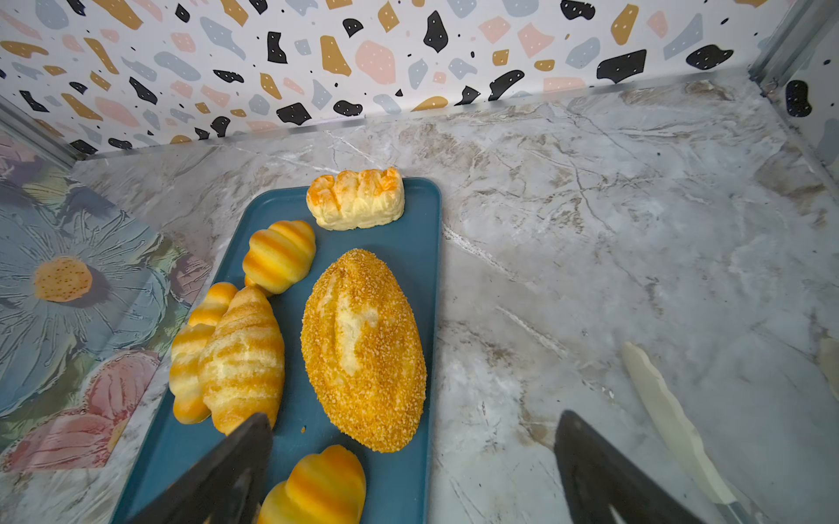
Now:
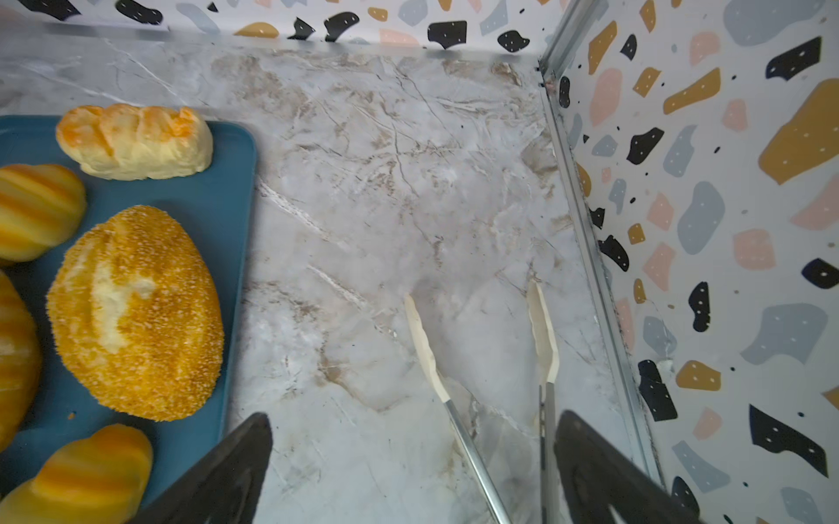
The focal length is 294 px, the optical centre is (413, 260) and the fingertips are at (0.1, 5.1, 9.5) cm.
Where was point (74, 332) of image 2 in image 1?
[324, 351]
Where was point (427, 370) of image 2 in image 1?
[686, 451]
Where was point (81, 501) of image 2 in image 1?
[322, 517]
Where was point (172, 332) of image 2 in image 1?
[393, 361]
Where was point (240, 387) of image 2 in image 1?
[438, 430]
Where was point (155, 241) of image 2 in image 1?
[375, 277]
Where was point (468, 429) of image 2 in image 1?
out of view
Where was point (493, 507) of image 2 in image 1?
out of view
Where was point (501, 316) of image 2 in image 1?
[777, 388]
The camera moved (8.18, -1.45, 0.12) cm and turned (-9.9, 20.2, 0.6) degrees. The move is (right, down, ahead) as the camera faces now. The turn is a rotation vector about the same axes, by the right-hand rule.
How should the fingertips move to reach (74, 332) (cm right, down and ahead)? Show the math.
Match in image 1: (324, 351)
Lens distortion: small
With the camera's turn undone = (324, 351) rotated by (9.9, -20.2, -0.6) degrees = (199, 311)
Disparity in x = 199 - 74 = 125 px
Pixels from centre = 199 - 413 = -214 px
Depth = (focal length * move right - pixels from centre * move ahead) / disparity = (294 * 8.18 - (-214) * 0.12) / 125 = (2404.92 - (-25.68)) / 125 = 2430.6 / 125 = 19.4 cm
Right of the camera ≈ -22.5 cm
Down from the camera ≈ 4.4 cm
Offset = (right, down, depth) - fingertips = (-22.5, 4.4, 19.4) - (0.1, 5.1, 9.5) = (-22.6, -0.7, 9.9) cm
Would the fingertips close on that exact spot? no
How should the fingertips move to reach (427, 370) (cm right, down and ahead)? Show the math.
Match in image 1: (686, 451)
Lens distortion: small
With the camera's turn undone = (686, 451) rotated by (9.9, -20.2, -0.6) degrees = (525, 355)
Disparity in x = 525 - 427 = 98 px
Pixels from centre = 525 - 413 = 112 px
Depth = (focal length * move right - pixels from centre * move ahead) / disparity = (294 * 8.18 - 112 * 0.12) / 98 = (2404.92 - 13.44) / 98 = 2391.48 / 98 = 24.4 cm
Right of the camera ≈ 1.1 cm
Down from the camera ≈ 8.5 cm
Offset = (right, down, depth) - fingertips = (1.1, 8.5, 24.4) - (0.1, 5.1, 9.5) = (1.0, 3.4, 14.9) cm
Would the fingertips close on that exact spot? no
